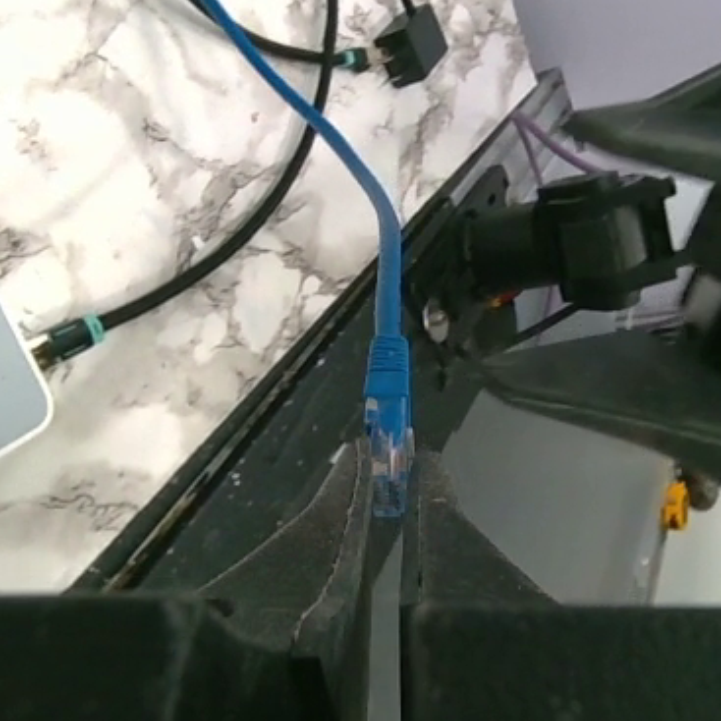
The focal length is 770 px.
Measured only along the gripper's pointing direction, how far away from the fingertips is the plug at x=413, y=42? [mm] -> Still 392 millimeters.
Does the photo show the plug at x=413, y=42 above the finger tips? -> Yes.
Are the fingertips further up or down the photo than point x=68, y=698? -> In the photo, the fingertips appear further up.
